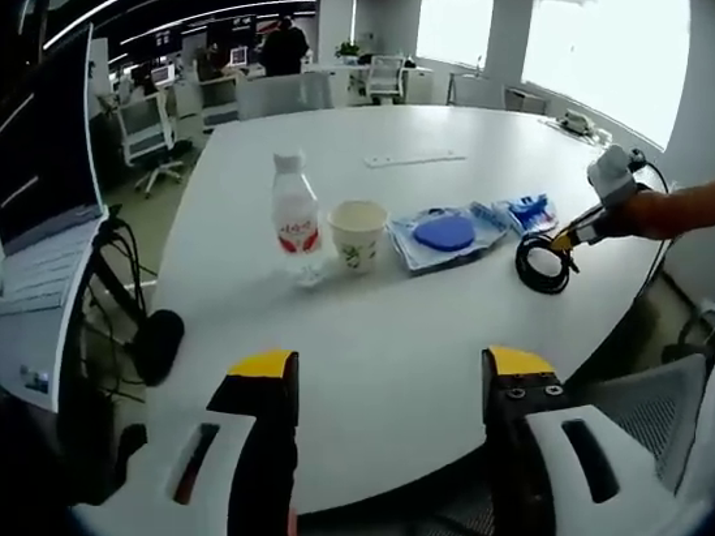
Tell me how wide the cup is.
6.0 cm
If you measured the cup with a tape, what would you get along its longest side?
8.6 cm
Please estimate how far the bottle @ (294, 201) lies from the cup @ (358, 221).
11.4 cm
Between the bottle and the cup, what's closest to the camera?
The bottle
